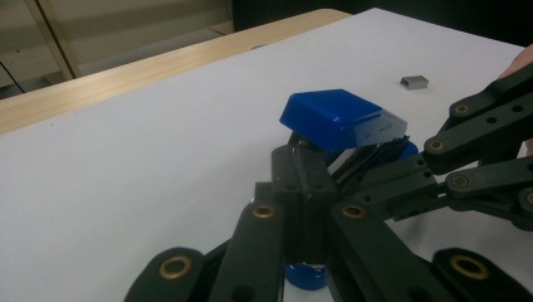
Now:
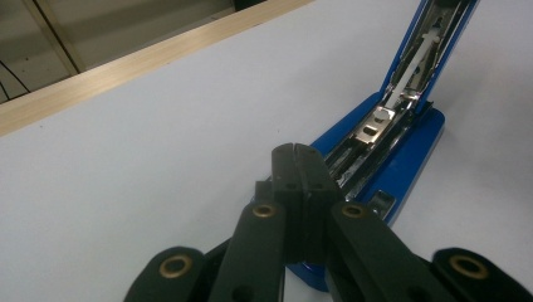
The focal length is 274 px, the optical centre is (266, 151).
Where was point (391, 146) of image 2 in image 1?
moved
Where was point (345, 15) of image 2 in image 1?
[338, 47]
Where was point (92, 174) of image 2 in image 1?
[97, 174]
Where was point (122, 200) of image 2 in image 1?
[126, 201]
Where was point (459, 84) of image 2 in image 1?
[433, 121]
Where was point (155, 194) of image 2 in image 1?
[157, 198]
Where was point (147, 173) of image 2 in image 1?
[150, 177]
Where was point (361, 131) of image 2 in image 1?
moved
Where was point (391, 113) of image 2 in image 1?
moved
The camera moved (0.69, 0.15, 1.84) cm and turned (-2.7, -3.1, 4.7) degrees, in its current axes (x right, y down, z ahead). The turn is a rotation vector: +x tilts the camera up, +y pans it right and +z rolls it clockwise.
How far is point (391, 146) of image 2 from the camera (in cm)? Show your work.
In image 1: it moved, so can't triangulate
Estimated depth ≈ 13.7 cm
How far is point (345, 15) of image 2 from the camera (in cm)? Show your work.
In image 1: (338, 47)
Lens distortion: small
With the camera's turn undone = (338, 47) rotated by (2.7, 3.1, -4.7) degrees = (346, 24)
Disparity in y = 24 − 15 = 9 px, too small to triangulate
Estimated depth ≈ 31.2 cm
